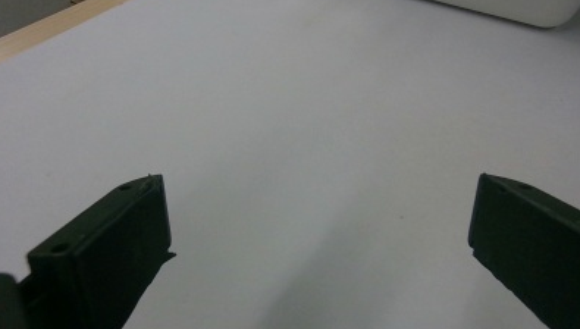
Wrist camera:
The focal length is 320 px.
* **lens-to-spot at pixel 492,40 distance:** 11.1 in
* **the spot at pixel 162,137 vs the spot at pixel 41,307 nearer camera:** the spot at pixel 41,307
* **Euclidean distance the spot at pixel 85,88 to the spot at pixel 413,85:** 10.5 in
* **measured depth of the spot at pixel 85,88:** 10.3 in
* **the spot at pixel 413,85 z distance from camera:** 9.8 in
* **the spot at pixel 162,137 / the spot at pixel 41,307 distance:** 7.2 in
